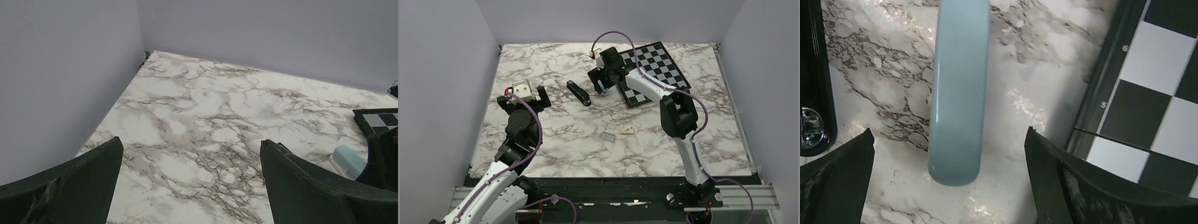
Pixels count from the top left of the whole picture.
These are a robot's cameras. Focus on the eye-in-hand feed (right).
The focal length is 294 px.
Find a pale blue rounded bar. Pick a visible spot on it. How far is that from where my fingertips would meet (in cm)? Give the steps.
Where the fingertips would meet: at (949, 138), depth ≈ 14.9 cm
Pale blue rounded bar: at (959, 87), depth ≈ 14.9 cm
Ahead = object depth − fingertip depth = 14.9 − 14.9 = 0.0 cm
Right of the fingertips ≈ 0.5 cm
Down from the fingertips ≈ -2.6 cm
Total distance = √(ahead² + right² + down²) = √(0.0² + 0.5² + (-2.6)²) = 2.6 cm
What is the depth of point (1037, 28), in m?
0.189
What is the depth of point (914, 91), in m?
0.194
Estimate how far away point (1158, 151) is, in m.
0.181
